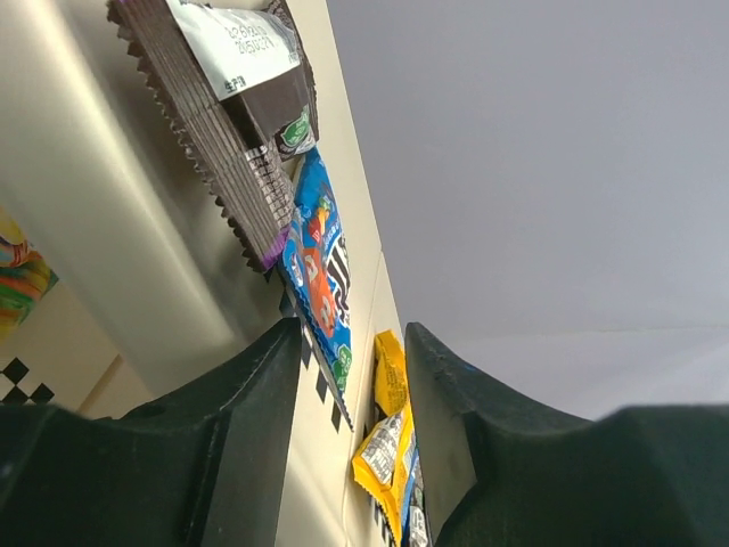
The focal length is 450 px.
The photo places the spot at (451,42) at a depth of 42.5 cm.
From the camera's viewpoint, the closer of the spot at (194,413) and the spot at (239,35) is the spot at (194,413).
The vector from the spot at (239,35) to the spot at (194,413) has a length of 8.7 cm.
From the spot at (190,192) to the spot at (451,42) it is 39.3 cm.
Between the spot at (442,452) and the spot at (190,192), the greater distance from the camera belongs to the spot at (190,192).
